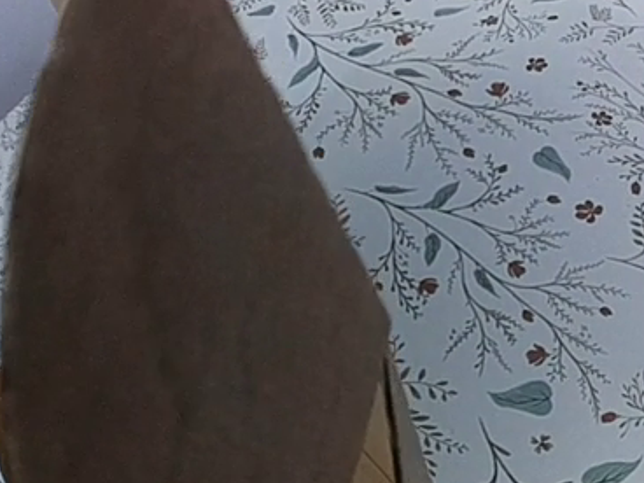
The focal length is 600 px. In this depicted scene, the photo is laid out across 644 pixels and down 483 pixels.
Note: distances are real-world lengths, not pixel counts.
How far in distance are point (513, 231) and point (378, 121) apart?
14.2 cm

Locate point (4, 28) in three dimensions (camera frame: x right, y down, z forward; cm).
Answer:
(-39.7, -26.5, 64.2)

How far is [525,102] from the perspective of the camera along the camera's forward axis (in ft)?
1.324

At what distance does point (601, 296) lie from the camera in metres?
0.308

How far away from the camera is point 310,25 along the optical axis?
53.7 centimetres

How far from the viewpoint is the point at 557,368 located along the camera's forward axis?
0.967 ft

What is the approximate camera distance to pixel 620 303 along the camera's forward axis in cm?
30.2

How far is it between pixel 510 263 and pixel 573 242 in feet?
0.133

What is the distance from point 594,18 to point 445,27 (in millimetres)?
125

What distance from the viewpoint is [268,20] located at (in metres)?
0.567

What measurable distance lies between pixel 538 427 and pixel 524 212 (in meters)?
0.136

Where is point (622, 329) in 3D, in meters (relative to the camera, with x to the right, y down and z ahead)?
(0.163, 0.047, 0.294)

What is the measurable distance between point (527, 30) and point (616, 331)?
0.881 ft

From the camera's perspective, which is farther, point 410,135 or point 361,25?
point 361,25

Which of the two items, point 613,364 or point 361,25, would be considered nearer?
point 613,364

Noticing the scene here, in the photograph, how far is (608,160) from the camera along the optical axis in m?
0.355

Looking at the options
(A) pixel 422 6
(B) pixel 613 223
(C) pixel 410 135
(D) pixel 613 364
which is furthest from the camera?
(A) pixel 422 6

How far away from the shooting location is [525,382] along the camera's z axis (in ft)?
0.975

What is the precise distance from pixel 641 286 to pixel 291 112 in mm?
296

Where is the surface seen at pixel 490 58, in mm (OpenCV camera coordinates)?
(128, -145, 439)

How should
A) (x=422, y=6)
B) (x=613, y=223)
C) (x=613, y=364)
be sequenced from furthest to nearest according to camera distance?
(x=422, y=6) > (x=613, y=223) > (x=613, y=364)

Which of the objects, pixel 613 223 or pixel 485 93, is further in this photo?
pixel 485 93

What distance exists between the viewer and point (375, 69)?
1.548 ft
